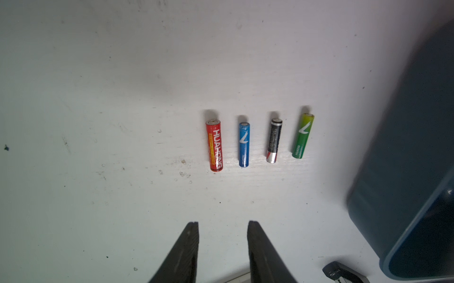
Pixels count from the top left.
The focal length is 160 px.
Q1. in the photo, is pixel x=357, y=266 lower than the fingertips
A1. Yes.

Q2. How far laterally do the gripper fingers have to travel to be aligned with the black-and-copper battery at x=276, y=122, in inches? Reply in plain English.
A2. The left/right gap between the gripper fingers and the black-and-copper battery at x=276, y=122 measures 1.8 inches to the right.

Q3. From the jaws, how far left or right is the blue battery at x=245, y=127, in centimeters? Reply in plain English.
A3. The lateral move that lines the hand up with the blue battery at x=245, y=127 is 1.8 centimeters to the right.

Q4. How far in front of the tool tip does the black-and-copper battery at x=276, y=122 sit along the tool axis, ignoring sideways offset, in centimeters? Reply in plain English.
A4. Looking down the gripper's axis, the fingertips are behind the black-and-copper battery at x=276, y=122 by 7.3 centimeters.

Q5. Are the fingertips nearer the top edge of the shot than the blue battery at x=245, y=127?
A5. No.

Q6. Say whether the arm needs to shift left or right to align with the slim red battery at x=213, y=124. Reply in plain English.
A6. In this image, the slim red battery at x=213, y=124 sits on the gripper's left.

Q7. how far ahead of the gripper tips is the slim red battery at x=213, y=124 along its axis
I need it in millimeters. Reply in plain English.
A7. Looking down the gripper's axis, the fingertips are behind the slim red battery at x=213, y=124 by 67 millimeters.

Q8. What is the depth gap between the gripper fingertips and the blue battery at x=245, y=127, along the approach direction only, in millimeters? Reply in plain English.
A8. The forward offset of the blue battery at x=245, y=127 from the gripper's fingertips along the tool axis is 71 millimeters.

